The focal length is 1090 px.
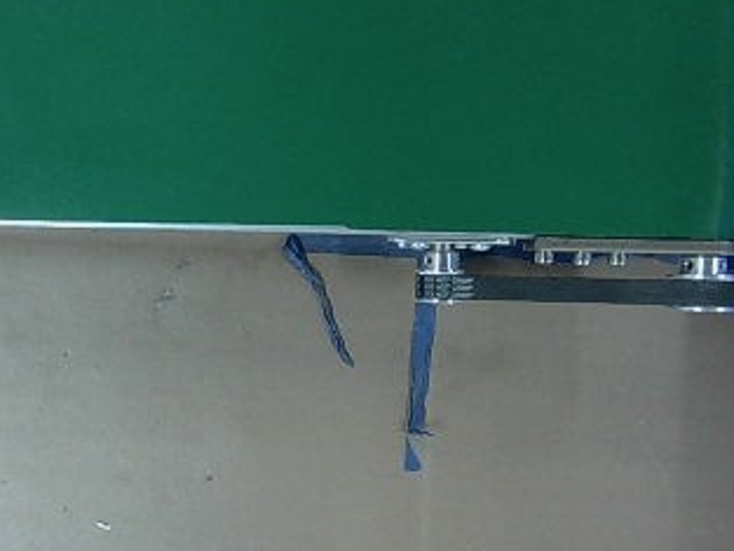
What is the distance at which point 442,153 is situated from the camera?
1.386 feet

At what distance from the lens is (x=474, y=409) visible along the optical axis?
19.46 inches

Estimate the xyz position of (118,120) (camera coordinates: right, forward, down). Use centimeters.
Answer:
(-9.6, 41.9, -6.0)

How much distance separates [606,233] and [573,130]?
4.1 centimetres

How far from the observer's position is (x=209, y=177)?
420 millimetres

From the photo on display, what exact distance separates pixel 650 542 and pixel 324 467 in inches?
5.93

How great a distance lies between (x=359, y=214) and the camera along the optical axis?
1.382ft

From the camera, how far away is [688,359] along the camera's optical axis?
1.633 ft

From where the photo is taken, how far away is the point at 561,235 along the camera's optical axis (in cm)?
42.3

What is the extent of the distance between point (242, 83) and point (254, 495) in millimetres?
188

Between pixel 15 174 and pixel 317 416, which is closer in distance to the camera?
pixel 15 174

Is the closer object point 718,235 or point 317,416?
point 718,235

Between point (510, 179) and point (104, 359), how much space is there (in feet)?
0.657

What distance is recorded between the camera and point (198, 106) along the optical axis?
42.0 cm

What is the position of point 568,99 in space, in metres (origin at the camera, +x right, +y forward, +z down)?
(0.077, 0.424, -0.067)

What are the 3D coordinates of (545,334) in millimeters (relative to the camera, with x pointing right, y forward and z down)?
(80, 496, 27)

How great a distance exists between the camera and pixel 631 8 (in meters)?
0.425

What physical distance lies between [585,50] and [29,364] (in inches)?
10.83

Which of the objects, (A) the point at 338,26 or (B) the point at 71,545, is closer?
(A) the point at 338,26

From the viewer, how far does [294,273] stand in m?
0.491

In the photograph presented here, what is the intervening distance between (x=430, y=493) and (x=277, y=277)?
0.120 metres
